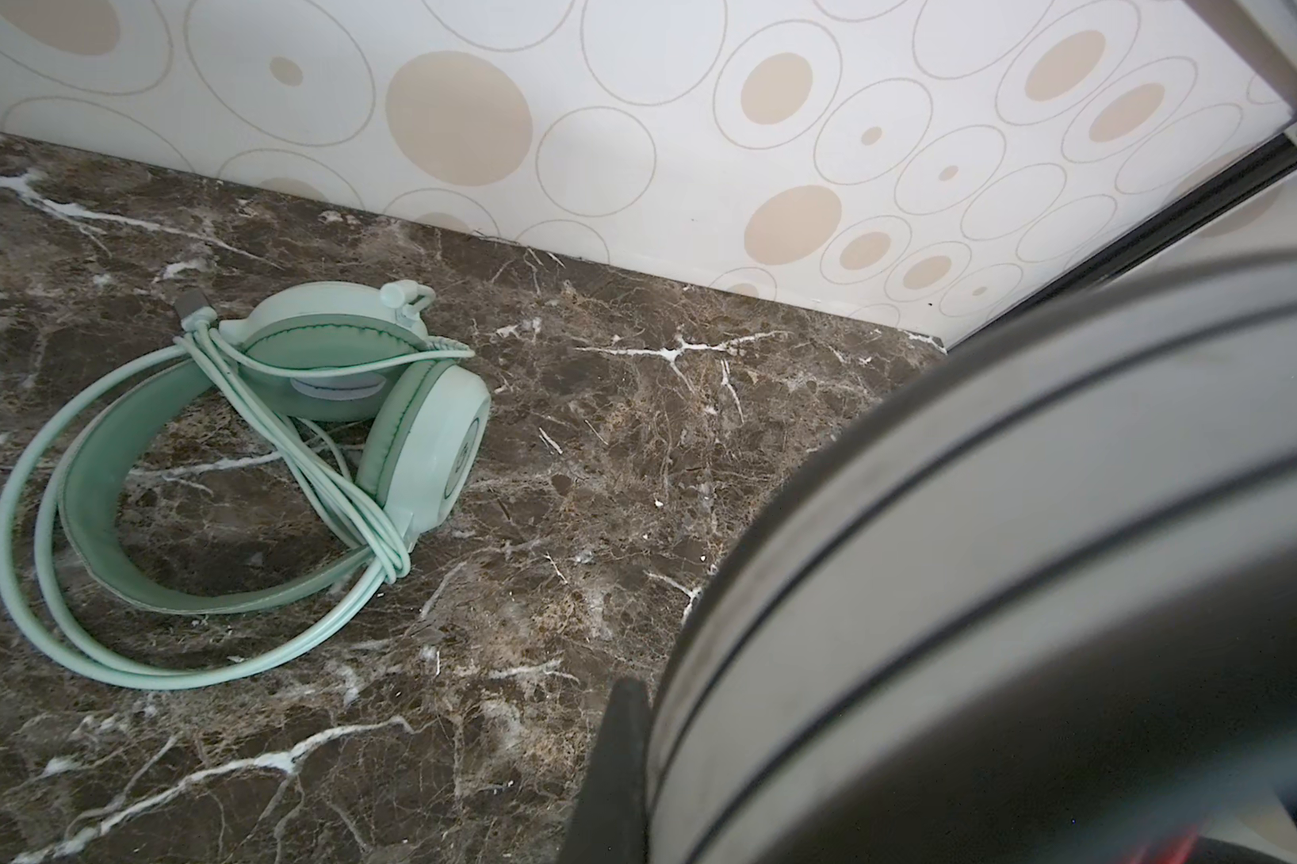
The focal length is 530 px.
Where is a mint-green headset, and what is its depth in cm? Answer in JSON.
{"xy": [331, 354], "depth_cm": 29.4}
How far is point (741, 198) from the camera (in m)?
0.52
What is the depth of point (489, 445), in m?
0.41
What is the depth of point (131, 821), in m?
0.25
